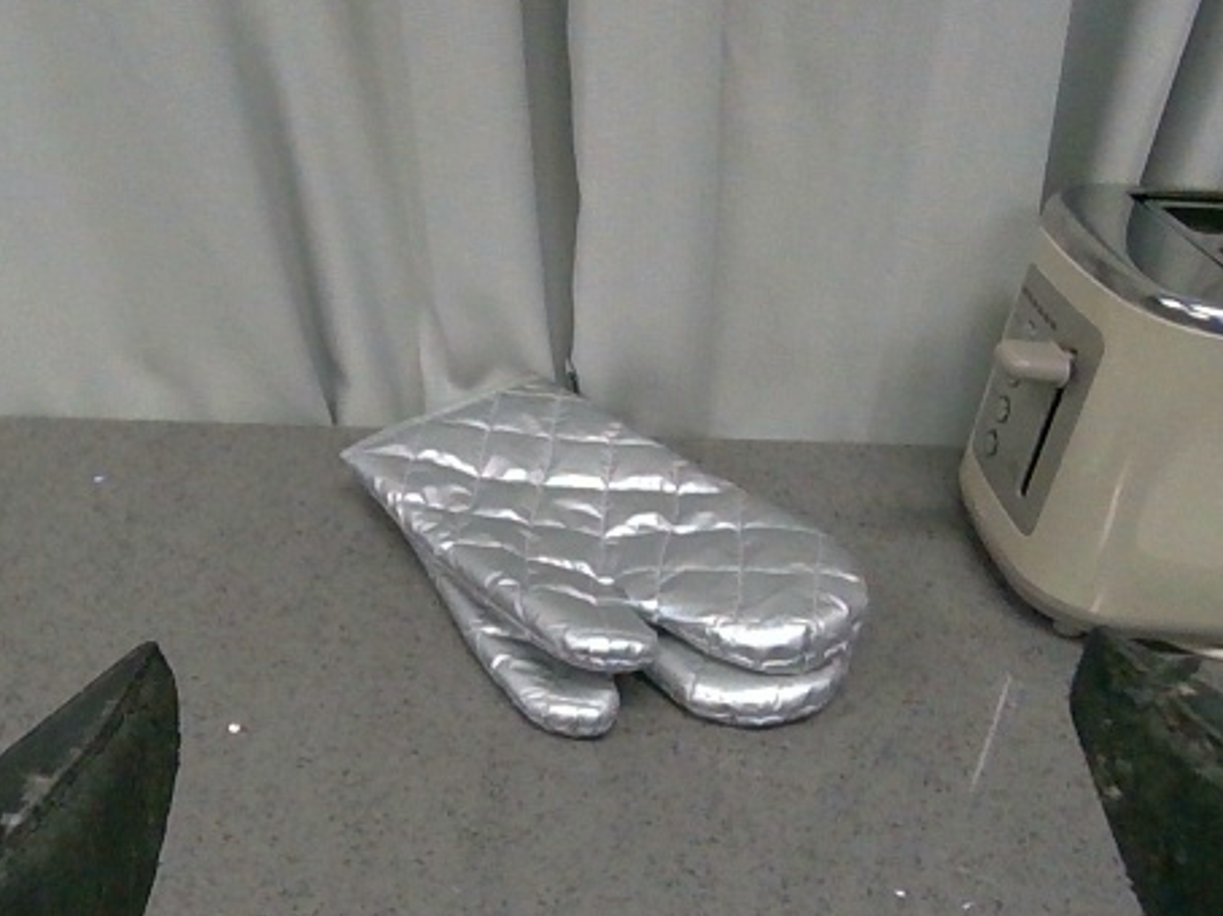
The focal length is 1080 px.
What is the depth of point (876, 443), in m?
0.69
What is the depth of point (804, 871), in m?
0.42
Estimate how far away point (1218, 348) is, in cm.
43.7
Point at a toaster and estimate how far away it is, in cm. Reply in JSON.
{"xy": [1167, 467], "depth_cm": 46.9}
